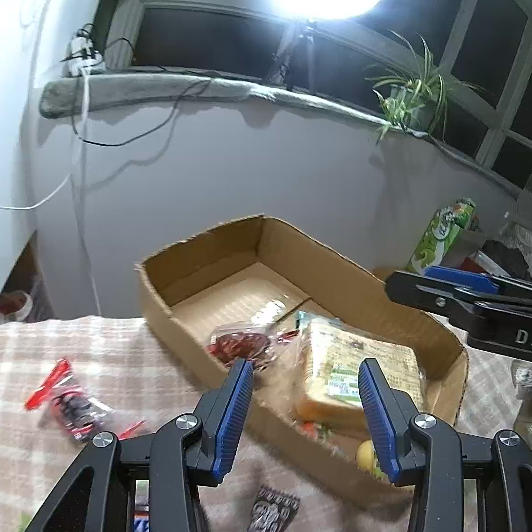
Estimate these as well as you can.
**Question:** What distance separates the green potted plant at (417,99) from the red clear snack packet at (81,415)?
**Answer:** 76.3cm.

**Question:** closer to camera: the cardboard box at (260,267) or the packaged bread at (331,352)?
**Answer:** The packaged bread.

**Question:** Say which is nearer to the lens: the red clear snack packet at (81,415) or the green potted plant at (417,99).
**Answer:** The red clear snack packet.

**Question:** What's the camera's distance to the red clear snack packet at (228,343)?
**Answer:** 19.5cm.

